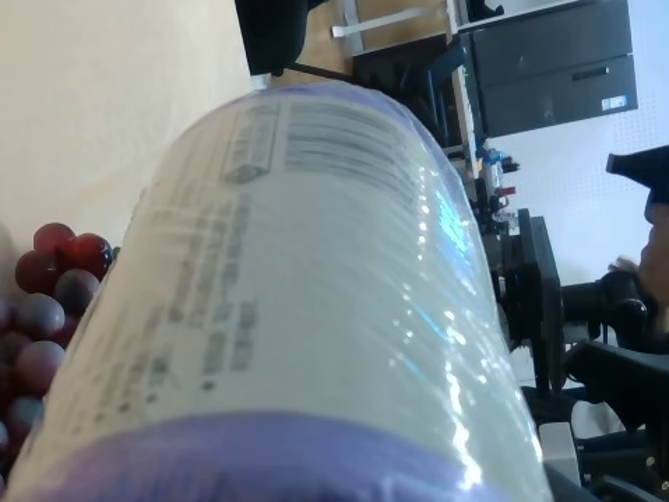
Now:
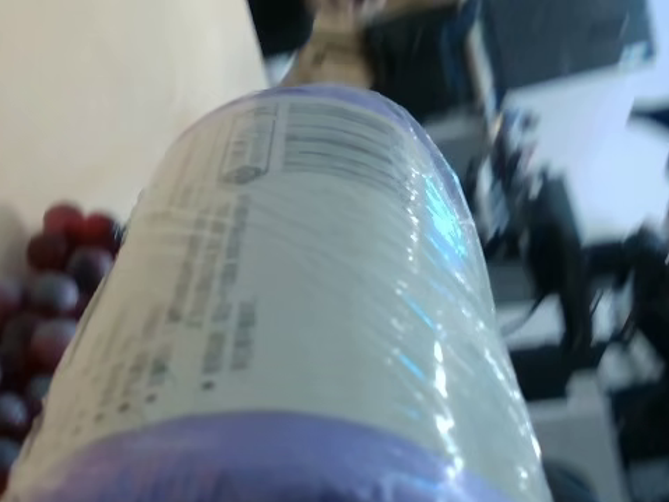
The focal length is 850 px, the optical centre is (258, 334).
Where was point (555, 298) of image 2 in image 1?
[528, 345]
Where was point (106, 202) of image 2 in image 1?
[96, 228]
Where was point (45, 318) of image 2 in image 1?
[31, 338]
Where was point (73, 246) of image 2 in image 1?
[62, 269]
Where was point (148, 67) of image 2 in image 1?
[144, 95]
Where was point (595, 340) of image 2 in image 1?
[568, 386]
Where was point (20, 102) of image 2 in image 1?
[16, 123]
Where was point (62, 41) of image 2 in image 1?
[61, 64]
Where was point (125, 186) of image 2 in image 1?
[115, 211]
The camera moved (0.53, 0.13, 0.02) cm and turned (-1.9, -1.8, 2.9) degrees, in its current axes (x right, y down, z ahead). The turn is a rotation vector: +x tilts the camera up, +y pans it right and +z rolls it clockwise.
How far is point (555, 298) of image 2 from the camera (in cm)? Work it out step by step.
Same point in image 1: (528, 345)
Lens distortion: small
With the camera's turn undone = (528, 345) rotated by (1.9, 1.8, -2.9) degrees = (557, 302)
Disparity in y = 302 - 298 = 4 px, too small to triangulate
Estimated depth ~ 99.5 cm
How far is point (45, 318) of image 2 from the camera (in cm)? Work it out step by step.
Same point in image 1: (31, 338)
Lens distortion: small
With the camera's turn undone = (31, 338) rotated by (1.9, 1.8, -2.9) degrees = (59, 321)
Disparity in x = 59 - 45 = 14 px
Pixels from centre = 59 - 258 = -199 px
Depth = (focal length * move right - pixels from centre * move ahead) / disparity = (850 * 0.53 - (-199) * 0.02) / 14 = (450.5 - (-3.98)) / 14 = 454.48 / 14 = 32.5 cm
